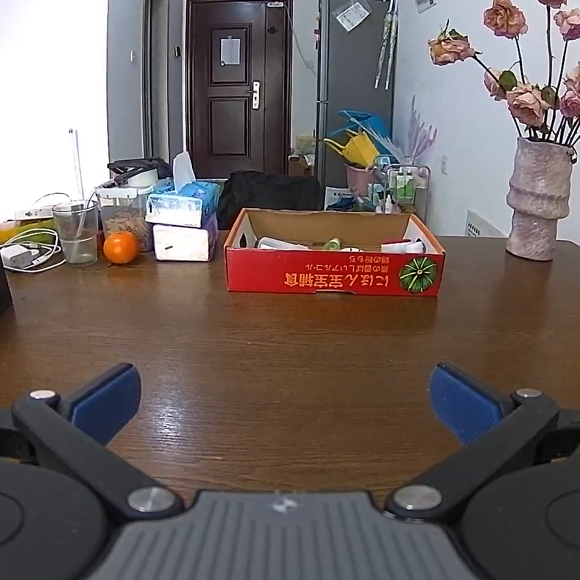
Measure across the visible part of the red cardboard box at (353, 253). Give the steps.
Real size: about 32.3 cm
Edges: (224, 249), (444, 256)
Size in pixels = sqrt((444 - 224)^2 + (256 - 249)^2) = 220 px
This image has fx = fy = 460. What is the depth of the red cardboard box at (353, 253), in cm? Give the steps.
Depth = focal length * real size / size in pixels = 460 * 32.3 / 220 = 67.5 cm
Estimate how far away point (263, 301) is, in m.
0.658
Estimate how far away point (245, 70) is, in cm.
469.8
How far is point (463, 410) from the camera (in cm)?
11.4
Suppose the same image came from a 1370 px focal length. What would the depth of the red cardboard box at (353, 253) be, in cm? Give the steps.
Depth = focal length * real size / size in pixels = 1370 * 32.3 / 220 = 201.1 cm
